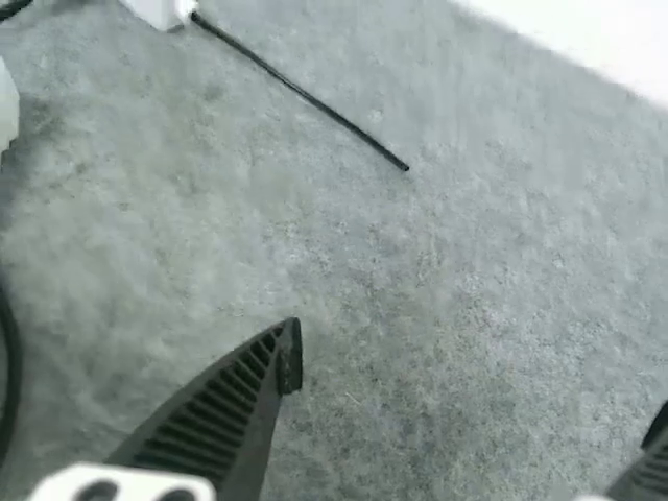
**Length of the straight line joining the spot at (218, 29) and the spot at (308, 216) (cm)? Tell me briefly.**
Best guess: 11.3cm.

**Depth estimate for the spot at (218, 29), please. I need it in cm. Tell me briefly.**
Roughly 24.0cm from the viewpoint.

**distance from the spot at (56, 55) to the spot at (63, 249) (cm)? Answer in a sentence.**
That's roughly 9.5cm.

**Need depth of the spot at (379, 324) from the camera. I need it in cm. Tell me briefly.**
Around 19.4cm.

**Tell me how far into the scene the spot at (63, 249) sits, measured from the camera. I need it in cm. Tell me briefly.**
Around 16.6cm.

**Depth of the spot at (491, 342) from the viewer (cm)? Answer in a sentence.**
The depth is 21.0cm.

